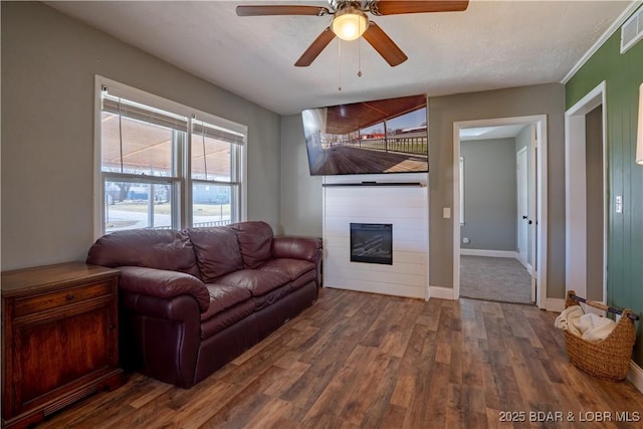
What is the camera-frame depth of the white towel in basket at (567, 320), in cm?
231.4
